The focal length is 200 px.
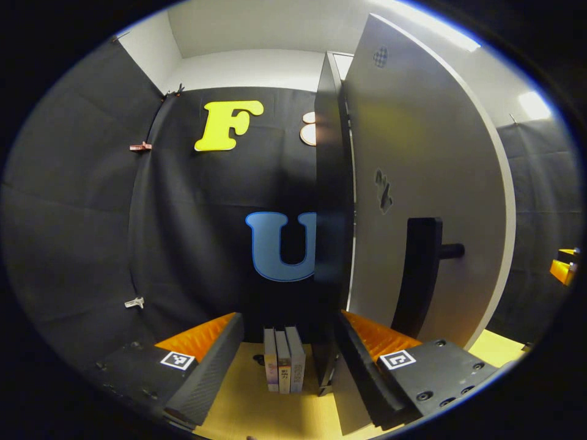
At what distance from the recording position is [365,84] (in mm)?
244

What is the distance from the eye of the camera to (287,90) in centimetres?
78.8

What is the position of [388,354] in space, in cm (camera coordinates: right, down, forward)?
(5.0, 7.8, 6.9)

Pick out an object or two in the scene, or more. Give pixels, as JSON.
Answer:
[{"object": "wooden floor", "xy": [252, 409]}]

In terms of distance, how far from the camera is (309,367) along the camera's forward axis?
0.548 meters

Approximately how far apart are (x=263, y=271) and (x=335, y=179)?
1.716 ft

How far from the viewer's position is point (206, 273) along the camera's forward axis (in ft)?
2.301

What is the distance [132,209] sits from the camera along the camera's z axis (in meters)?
0.572

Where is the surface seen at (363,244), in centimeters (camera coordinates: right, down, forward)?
(11.9, 4.6, 31.5)

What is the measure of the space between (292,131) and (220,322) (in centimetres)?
85.4

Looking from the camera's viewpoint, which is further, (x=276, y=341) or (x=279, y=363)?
(x=276, y=341)

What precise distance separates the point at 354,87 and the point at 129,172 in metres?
0.814

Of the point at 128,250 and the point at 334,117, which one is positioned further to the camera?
the point at 128,250

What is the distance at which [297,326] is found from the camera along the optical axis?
29.79 inches

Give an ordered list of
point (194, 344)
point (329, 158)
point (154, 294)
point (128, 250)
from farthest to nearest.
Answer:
point (154, 294), point (128, 250), point (329, 158), point (194, 344)

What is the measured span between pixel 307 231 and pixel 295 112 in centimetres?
62.5

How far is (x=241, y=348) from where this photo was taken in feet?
2.269

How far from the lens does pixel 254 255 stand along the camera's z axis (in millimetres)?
743
